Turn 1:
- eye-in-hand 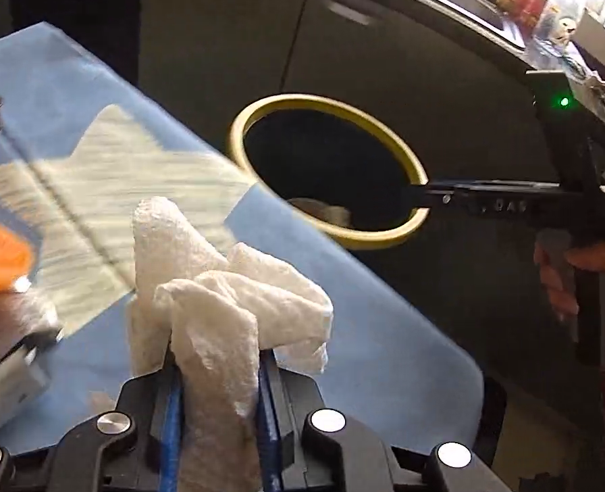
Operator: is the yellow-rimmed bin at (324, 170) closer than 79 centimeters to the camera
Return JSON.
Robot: {"answer": true}
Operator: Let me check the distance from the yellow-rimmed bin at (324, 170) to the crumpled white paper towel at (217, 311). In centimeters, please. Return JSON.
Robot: {"answer_cm": 49.7}
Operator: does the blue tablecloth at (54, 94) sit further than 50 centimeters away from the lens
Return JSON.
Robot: {"answer": false}
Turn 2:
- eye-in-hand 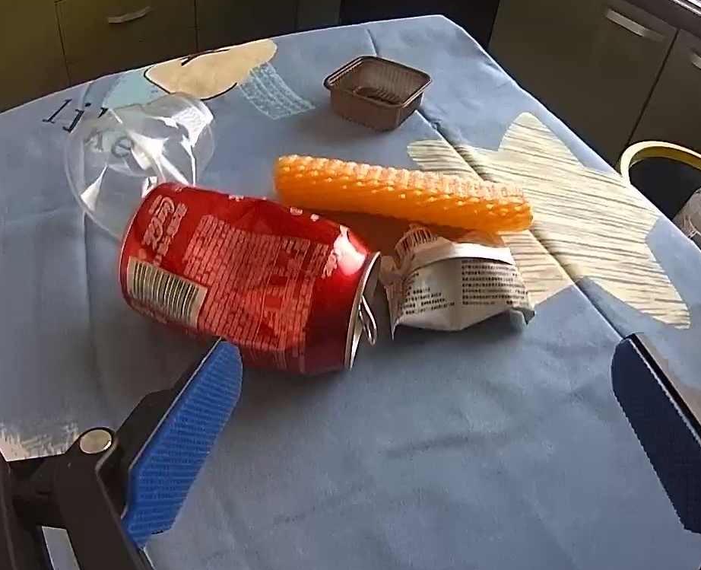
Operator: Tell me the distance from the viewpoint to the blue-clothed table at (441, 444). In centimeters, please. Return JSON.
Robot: {"answer_cm": 20.0}
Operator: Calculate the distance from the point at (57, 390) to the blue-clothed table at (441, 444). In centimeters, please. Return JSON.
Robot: {"answer_cm": 18.7}
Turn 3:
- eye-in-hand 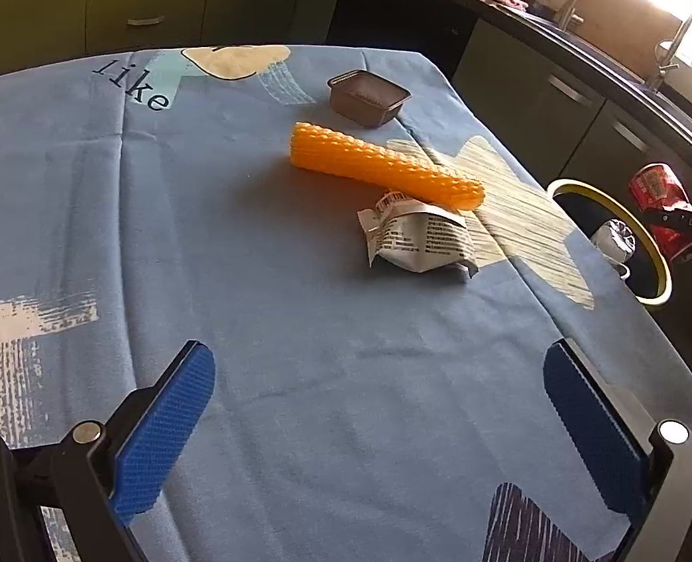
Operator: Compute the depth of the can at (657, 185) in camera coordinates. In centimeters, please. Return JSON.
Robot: {"answer_cm": 34.4}
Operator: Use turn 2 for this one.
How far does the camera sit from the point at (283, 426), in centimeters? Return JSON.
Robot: {"answer_cm": 20.2}
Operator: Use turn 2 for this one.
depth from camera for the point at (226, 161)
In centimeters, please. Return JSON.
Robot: {"answer_cm": 30.5}
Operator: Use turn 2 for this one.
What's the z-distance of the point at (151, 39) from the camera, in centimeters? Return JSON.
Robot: {"answer_cm": 127.2}
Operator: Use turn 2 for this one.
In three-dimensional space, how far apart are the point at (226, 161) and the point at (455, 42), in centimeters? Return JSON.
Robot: {"answer_cm": 27.9}
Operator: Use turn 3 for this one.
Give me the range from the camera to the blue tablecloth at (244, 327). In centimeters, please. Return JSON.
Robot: {"answer_cm": 20.9}
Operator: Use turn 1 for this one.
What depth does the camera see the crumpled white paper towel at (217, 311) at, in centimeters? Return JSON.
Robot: {"answer_cm": 9.7}
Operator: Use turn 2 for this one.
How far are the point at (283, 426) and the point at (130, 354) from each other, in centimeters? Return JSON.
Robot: {"answer_cm": 8.5}
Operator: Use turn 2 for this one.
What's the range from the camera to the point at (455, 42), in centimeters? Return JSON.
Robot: {"answer_cm": 42.5}
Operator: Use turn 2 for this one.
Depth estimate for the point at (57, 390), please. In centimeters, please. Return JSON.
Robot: {"answer_cm": 19.8}
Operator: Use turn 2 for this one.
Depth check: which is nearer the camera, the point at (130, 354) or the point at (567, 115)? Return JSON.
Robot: {"answer": "point at (130, 354)"}
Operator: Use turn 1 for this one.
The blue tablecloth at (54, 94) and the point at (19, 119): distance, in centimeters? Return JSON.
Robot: {"answer_cm": 4.6}
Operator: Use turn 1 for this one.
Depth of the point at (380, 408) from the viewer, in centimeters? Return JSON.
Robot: {"answer_cm": 23.7}
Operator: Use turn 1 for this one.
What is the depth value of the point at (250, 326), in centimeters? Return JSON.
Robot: {"answer_cm": 9.7}
